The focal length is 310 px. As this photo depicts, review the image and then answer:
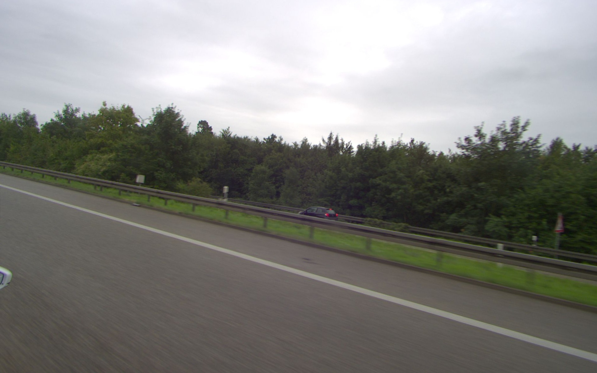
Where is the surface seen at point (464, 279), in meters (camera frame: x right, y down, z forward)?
(3.85, 1.90, 7.18)

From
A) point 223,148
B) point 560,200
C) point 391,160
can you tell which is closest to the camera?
point 560,200

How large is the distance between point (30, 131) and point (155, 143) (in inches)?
950

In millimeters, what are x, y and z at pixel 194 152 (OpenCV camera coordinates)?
(-9278, -3586, 27014)

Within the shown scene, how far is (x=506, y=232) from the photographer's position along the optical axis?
21.3 metres

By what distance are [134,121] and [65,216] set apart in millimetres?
22355

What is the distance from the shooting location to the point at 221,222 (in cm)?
1139

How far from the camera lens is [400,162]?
31940 mm

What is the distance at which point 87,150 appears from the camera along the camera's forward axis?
26.3 metres

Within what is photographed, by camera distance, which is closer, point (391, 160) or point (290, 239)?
point (290, 239)

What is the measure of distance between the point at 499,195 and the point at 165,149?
27535mm

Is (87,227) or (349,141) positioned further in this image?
(349,141)

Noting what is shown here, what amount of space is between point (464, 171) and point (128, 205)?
25971mm

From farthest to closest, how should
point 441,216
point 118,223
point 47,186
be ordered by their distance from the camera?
point 441,216 > point 47,186 > point 118,223

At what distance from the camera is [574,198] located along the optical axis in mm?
18819

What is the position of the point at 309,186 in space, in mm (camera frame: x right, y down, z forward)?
(1457, -1174, 47495)

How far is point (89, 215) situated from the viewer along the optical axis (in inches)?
371

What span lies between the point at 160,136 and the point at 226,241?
70.0 feet

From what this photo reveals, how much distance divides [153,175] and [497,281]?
2392cm

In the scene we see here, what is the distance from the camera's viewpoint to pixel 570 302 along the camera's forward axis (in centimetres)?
619

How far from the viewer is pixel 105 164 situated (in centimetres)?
2389

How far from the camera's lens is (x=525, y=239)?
20214 millimetres

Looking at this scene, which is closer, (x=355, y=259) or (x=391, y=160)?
(x=355, y=259)
